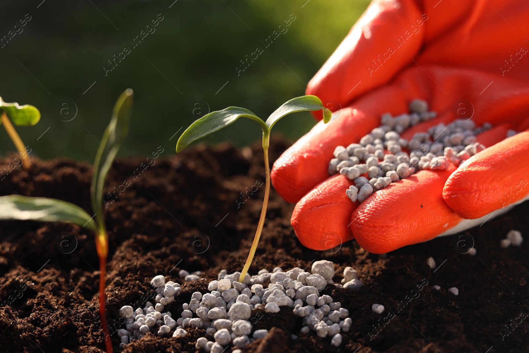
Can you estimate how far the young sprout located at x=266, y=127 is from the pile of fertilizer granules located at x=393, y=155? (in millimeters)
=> Close to 63 mm.
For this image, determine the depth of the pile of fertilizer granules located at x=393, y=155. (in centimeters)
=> It's 24.1 cm away.
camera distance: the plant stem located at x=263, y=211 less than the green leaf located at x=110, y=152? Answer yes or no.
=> No
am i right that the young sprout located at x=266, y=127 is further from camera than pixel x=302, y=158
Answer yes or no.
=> No
